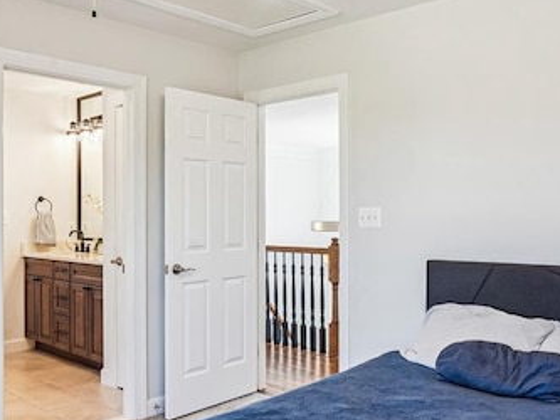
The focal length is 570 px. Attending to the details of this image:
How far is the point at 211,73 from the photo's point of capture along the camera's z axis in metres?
4.06

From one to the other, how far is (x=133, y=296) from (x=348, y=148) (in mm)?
1631

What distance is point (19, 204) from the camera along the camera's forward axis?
5595mm

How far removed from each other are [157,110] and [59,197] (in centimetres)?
265

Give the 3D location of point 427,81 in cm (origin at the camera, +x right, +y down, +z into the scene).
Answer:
(83, -72, 319)

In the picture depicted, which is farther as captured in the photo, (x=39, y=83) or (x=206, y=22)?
(x=39, y=83)

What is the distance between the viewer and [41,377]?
4.59 metres

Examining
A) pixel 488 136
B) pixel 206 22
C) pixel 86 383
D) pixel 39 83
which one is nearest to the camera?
pixel 488 136

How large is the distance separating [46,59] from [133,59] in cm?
57

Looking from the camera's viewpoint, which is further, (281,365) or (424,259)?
(281,365)

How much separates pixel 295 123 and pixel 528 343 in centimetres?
562

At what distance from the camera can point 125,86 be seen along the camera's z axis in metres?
3.57

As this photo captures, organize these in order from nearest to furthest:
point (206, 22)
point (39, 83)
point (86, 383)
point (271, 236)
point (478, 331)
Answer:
1. point (478, 331)
2. point (206, 22)
3. point (86, 383)
4. point (39, 83)
5. point (271, 236)

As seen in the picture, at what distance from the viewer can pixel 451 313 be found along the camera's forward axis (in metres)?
2.72

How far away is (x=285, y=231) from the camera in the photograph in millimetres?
9553

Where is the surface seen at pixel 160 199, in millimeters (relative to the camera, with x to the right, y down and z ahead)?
(-769, -69, 3742)

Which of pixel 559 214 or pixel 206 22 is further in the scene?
pixel 206 22

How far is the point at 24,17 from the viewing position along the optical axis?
3.12m

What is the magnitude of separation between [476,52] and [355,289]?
1507mm

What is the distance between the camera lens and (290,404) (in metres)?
2.00

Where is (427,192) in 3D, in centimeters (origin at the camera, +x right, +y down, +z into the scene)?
(83, -10, 317)

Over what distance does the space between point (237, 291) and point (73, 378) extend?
5.41 feet

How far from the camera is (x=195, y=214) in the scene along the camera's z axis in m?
3.71
